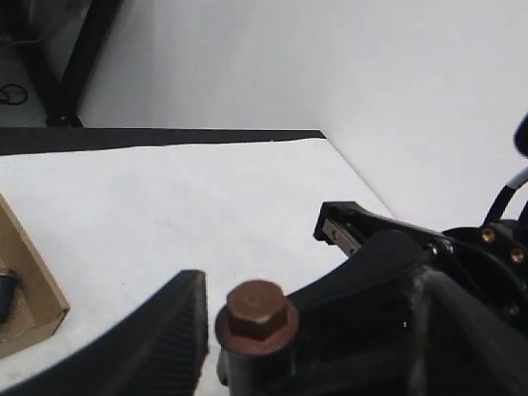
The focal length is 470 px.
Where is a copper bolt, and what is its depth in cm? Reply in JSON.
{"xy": [257, 323], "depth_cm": 11.0}
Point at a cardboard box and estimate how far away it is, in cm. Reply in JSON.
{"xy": [40, 307], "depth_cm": 39.6}
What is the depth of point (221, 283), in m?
0.540
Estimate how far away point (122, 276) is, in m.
0.478
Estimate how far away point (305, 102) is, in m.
0.985
